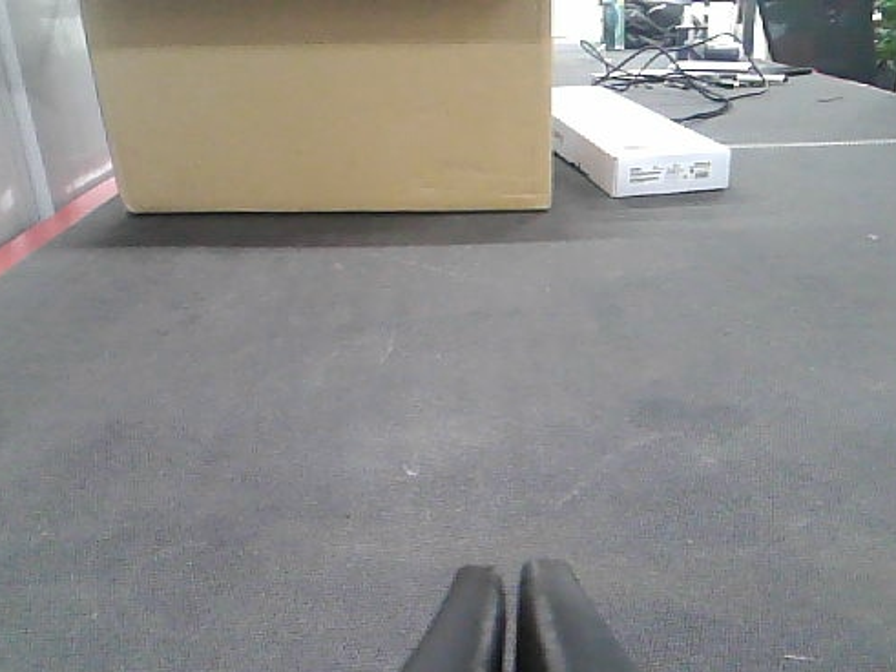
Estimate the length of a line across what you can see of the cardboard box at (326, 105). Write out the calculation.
Physical size ≈ 39.1 cm
Edges: (103, 105), (548, 105)
Apparent size = 548 - 103 = 445 px
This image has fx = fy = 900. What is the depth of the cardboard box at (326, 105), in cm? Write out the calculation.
Depth = focal length * physical size / apparent size = 900 * 39.1 / 445 = 79.1 cm
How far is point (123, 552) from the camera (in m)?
0.41
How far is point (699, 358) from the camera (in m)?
0.60
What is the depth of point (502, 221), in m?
0.78
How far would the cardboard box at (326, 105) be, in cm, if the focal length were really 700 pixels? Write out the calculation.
Depth = focal length * physical size / apparent size = 700 * 39.1 / 445 = 61.5 cm
